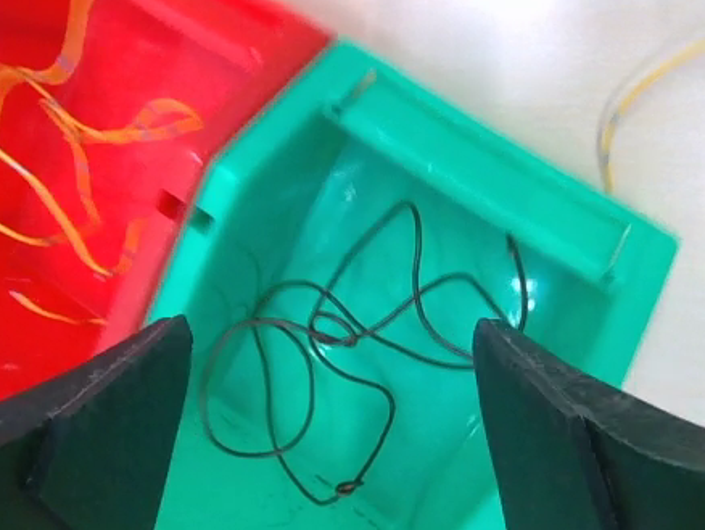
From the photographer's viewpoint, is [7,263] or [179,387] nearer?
[179,387]

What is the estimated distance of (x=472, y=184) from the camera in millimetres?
183

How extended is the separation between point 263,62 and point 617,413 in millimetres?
143

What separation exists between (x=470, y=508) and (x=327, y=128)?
123 millimetres

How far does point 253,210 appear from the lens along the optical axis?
188 millimetres

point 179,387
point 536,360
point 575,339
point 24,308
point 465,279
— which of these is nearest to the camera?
point 536,360

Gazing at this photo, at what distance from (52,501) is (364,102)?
0.445 ft

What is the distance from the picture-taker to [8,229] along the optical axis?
0.276m

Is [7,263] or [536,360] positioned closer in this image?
[536,360]

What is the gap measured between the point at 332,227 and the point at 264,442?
3.97 inches

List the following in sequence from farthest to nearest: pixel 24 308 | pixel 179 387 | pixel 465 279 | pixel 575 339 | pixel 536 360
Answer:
pixel 24 308 → pixel 465 279 → pixel 575 339 → pixel 179 387 → pixel 536 360

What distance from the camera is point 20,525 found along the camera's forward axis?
89 millimetres

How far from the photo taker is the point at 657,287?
0.171m

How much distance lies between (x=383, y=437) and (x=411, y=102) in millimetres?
140

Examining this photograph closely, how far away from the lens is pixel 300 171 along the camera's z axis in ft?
0.671

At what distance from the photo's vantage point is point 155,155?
0.259 meters

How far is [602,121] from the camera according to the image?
0.208 metres

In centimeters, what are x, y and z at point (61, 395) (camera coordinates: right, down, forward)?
(-4.7, 2.1, 10.1)

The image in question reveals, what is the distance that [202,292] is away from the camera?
19.0 cm

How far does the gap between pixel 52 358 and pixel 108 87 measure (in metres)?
0.113

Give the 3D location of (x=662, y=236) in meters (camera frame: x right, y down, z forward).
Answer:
(0.089, -0.008, 0.180)

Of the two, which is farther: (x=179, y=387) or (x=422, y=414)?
(x=422, y=414)

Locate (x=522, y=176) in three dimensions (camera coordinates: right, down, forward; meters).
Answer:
(0.050, -0.026, 0.185)
